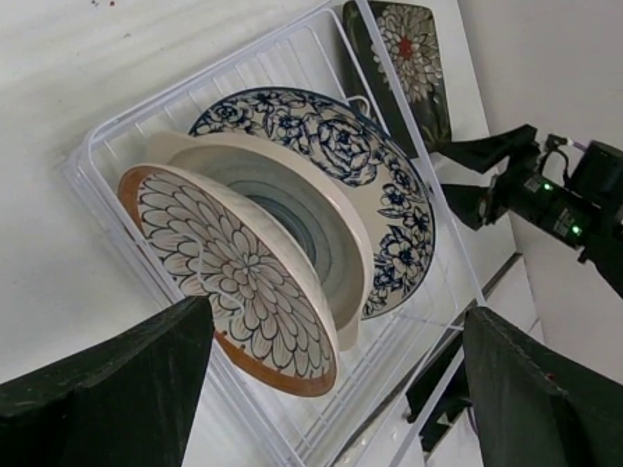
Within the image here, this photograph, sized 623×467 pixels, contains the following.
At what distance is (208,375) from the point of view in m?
0.51

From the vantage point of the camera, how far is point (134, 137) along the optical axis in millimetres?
472

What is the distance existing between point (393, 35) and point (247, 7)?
224mm

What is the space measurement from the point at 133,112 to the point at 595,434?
46.3cm

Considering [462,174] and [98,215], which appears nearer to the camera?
[98,215]

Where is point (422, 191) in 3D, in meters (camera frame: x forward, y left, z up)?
(0.386, -0.079, 0.030)

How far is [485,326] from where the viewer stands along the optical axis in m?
0.12

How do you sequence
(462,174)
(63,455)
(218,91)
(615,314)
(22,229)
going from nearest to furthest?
(63,455)
(22,229)
(218,91)
(462,174)
(615,314)

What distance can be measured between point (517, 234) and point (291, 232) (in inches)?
25.67

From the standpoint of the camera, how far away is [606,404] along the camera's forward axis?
0.07 m

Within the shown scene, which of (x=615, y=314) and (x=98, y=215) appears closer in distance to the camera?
(x=98, y=215)

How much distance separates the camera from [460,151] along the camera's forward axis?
2.189ft

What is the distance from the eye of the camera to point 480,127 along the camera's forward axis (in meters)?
0.87

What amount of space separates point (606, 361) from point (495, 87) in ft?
1.72

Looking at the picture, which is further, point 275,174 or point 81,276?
point 81,276

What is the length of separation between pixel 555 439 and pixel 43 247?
1.362 ft

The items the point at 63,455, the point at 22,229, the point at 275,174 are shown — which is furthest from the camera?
the point at 22,229

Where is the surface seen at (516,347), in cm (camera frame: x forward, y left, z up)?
(10.3, -4.0, -2.2)

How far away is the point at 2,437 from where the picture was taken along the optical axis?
65mm

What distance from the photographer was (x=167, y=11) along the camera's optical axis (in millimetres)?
497

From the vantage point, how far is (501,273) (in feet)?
2.97

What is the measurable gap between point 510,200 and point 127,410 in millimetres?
600

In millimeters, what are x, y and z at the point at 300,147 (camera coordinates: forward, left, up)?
(420, 8, 65)
